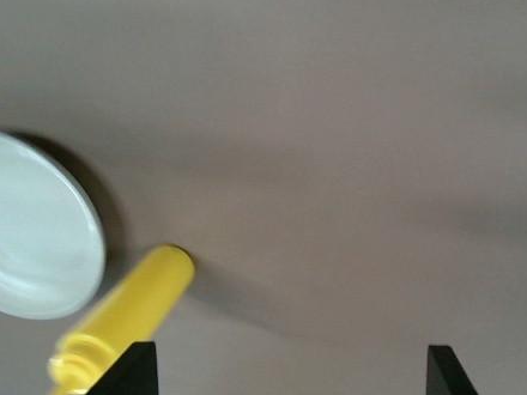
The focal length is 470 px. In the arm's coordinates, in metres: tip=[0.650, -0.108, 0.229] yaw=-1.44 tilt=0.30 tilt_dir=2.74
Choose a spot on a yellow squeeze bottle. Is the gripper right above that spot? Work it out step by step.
Yellow squeeze bottle: pixel (127, 316)
Spot straight below the gripper: (354, 158)
Error right in the picture ≈ -0.156 m
Error up in the picture ≈ -0.095 m
Picture right, in the arm's axes = (cos(yaw), sin(yaw)) = (cos(-1.44), sin(-1.44)) = (0.130, -0.991)
Picture up, in the arm's axes = (-sin(yaw), cos(yaw)) = (0.991, 0.130)
Move = error right × picture right + error up × picture up = -0.156 × (0.130, -0.991) + (-0.095) × (0.991, 0.130) = (-0.114, 0.142) m
Target = tip + move = (0.650, -0.108) + (-0.114, 0.142) = (0.536, 0.034) m
Distance to move = √((-0.114)² + 0.142²) = 0.182 m
Lined up (within 0.02 m)? 0.182 ≥ 0.02, so no
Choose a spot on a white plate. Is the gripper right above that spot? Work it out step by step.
White plate: pixel (20, 232)
Spot straight below the gripper: (354, 158)
Error right in the picture ≈ -0.327 m
Error up in the picture ≈ -0.089 m
Picture right, in the arm's axes = (cos(yaw), sin(yaw)) = (cos(-1.44), sin(-1.44)) = (0.130, -0.991)
Picture up, in the arm's axes = (-sin(yaw), cos(yaw)) = (0.991, 0.130)
Move = error right × picture right + error up × picture up = -0.327 × (0.130, -0.991) + (-0.089) × (0.991, 0.130) = (-0.131, 0.312) m
Target = tip + move = (0.650, -0.108) + (-0.131, 0.312) = (0.519, 0.204) m
Distance to move = √((-0.131)² + 0.312²) = 0.338 m
Lined up (within 0.02 m)? 0.338 ≥ 0.02, so no
